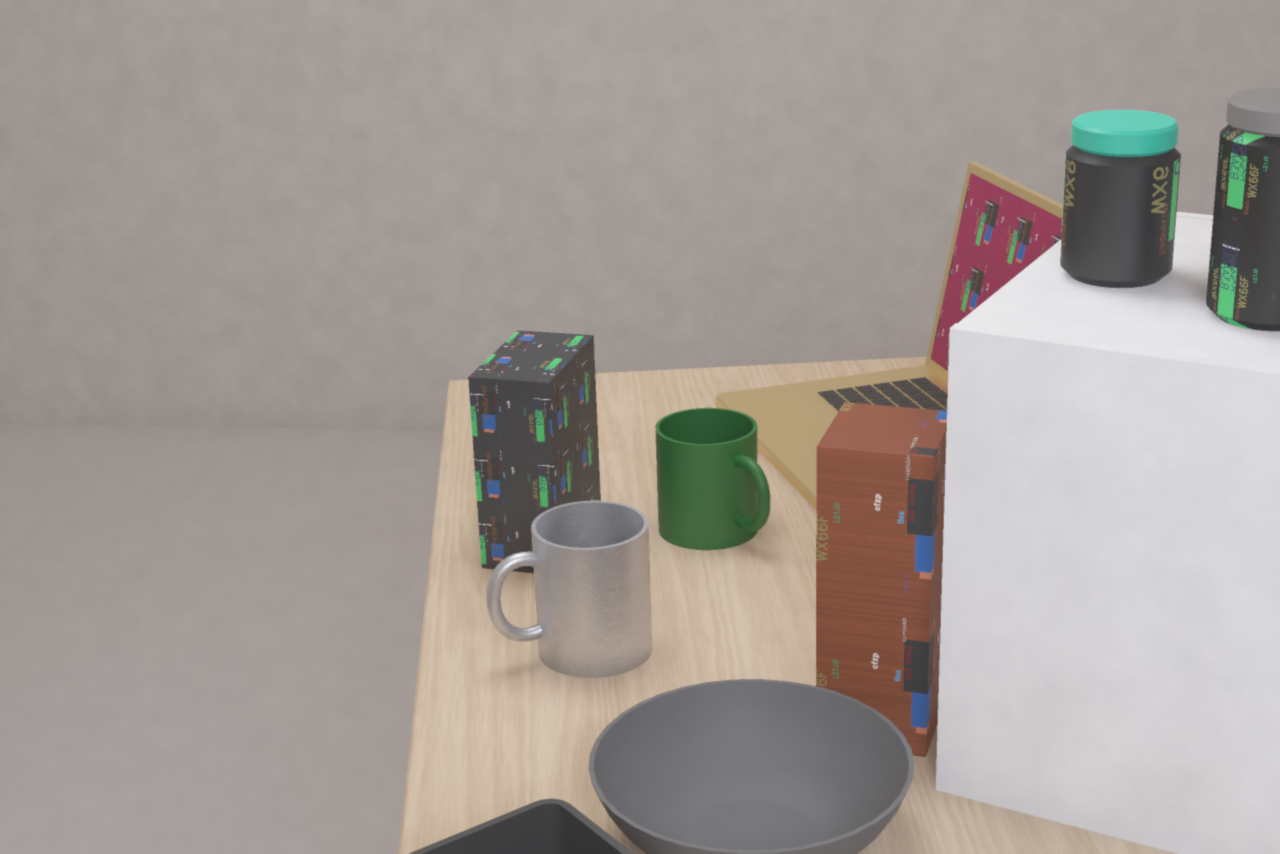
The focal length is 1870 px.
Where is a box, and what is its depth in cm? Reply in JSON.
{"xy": [532, 436], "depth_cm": 141.7}
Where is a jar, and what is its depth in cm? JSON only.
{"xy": [1120, 198], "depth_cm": 108.3}
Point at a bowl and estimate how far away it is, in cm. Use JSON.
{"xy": [751, 770], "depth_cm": 116.6}
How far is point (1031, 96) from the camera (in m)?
3.552
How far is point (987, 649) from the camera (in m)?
1.108
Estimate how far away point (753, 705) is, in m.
1.179
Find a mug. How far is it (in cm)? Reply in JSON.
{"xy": [585, 589], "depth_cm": 128.0}
